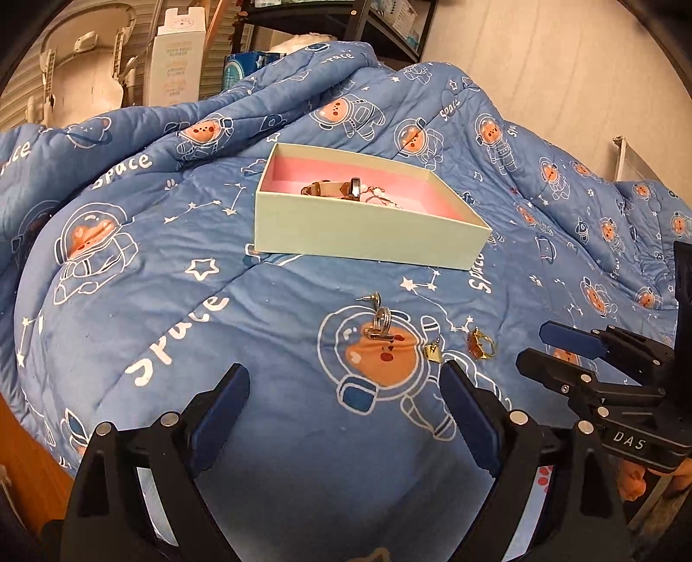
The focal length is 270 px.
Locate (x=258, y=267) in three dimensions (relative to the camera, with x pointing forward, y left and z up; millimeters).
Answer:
(176, 60, 16)

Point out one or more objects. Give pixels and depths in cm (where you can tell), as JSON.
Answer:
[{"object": "stud earring", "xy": [371, 298], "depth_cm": 17.9}, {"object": "amber stone", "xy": [479, 344], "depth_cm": 16.5}, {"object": "white carton", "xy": [177, 65]}, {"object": "pale green box", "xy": [368, 233], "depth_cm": 19.5}, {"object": "silver ring", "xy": [381, 323]}, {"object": "small gold earring", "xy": [432, 351], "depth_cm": 15.7}]

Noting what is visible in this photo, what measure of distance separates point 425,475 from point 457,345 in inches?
3.72

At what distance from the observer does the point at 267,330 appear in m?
0.139

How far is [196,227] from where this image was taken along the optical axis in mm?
186

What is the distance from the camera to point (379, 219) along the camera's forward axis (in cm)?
18.7

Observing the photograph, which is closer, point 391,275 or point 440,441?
point 440,441

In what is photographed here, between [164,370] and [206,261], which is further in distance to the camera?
[206,261]

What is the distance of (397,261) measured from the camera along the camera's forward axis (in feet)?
0.719

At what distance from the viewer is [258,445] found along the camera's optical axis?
0.091m

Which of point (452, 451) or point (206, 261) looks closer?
point (452, 451)

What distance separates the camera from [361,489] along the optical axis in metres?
0.086

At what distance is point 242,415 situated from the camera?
3.91 inches

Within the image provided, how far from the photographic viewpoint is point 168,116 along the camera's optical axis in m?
0.218

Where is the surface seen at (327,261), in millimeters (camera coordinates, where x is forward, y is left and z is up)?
(198, 14, 22)

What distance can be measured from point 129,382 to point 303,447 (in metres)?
0.087

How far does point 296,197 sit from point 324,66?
361mm
